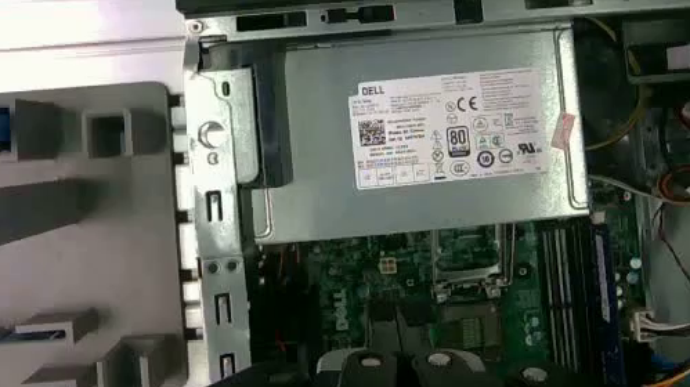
Is a rightward sweep from the image centre the one that risks meeting the fixture? No.
Turning the camera which way, right or left, would fail to move the fixture toward the centre of the frame? Right.
